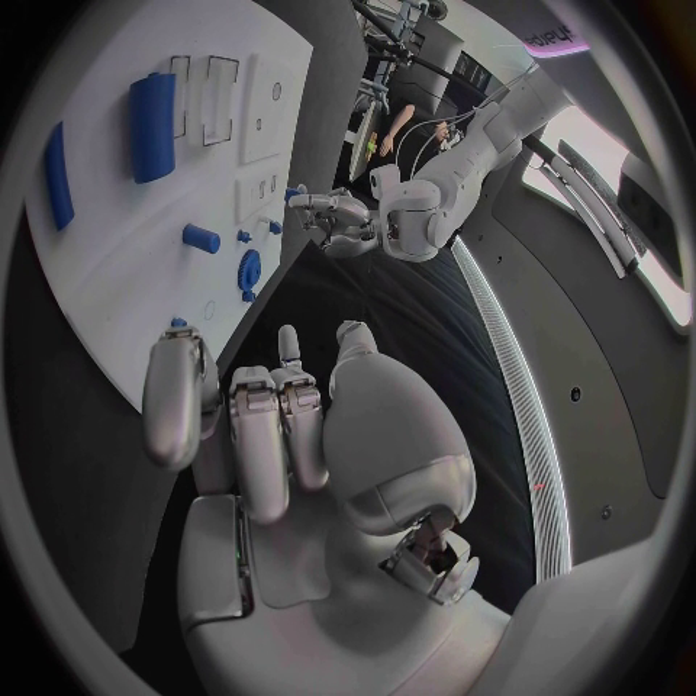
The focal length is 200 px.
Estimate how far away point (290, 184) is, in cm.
34.7
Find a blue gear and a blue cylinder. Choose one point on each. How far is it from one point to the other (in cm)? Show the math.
Blue gear: at (250, 268), depth: about 28.3 cm
Blue cylinder: at (199, 238), depth: about 13.2 cm
Difference in the image plane: about 3.5 cm
Depth difference = 28.3 - 13.2 = 15.1 cm
Distance = sqrt(difference in the image plane^2 + depth difference^2) = sqrt(3.5^2 + 15.1^2) = 15.5 cm
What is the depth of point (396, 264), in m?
1.52
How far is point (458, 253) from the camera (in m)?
2.51
